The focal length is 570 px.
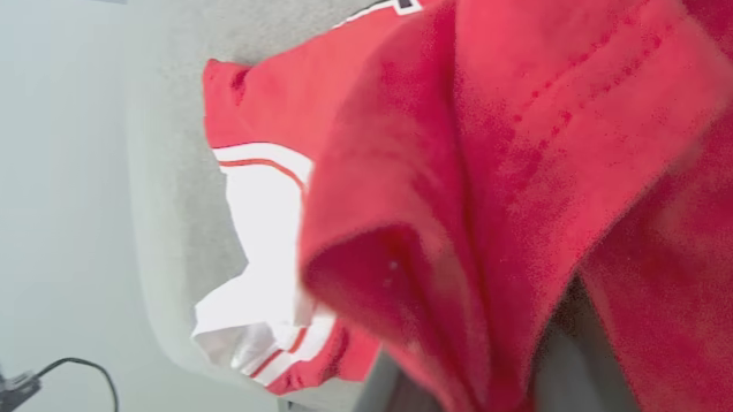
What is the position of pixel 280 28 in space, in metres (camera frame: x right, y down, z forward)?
(-0.049, -0.104, 0.342)

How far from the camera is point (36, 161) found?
40.34 inches

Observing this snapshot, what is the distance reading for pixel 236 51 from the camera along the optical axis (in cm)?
41.2

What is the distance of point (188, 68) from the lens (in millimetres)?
514

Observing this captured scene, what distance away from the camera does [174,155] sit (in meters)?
0.570

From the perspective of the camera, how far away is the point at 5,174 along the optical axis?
39.56 inches

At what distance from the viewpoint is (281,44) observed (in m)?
0.342

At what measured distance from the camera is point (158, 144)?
62.5cm

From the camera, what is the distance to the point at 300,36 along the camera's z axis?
319mm

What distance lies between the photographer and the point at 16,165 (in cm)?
101.2

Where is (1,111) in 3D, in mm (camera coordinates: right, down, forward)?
(-567, -153, 1014)
